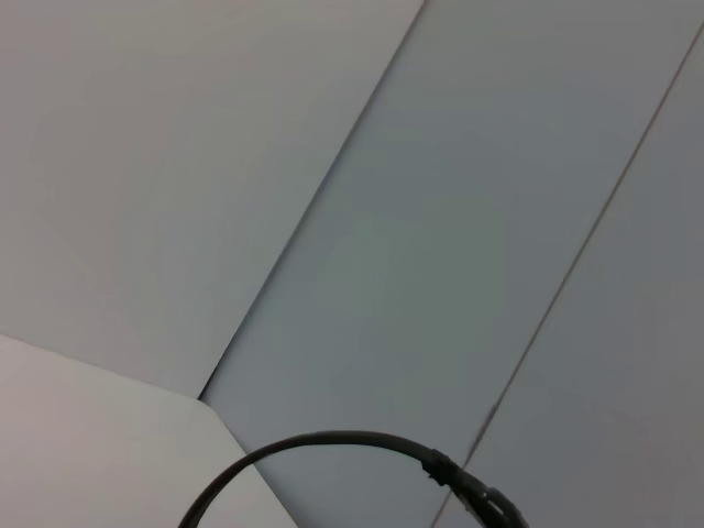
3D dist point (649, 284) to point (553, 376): 0.102 metres
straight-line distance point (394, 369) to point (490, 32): 0.387 metres
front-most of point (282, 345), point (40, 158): point (40, 158)
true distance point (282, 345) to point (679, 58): 0.504 metres
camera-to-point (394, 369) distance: 0.659 metres
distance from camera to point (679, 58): 0.568 metres
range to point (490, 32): 0.743 metres
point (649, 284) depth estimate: 0.506 metres
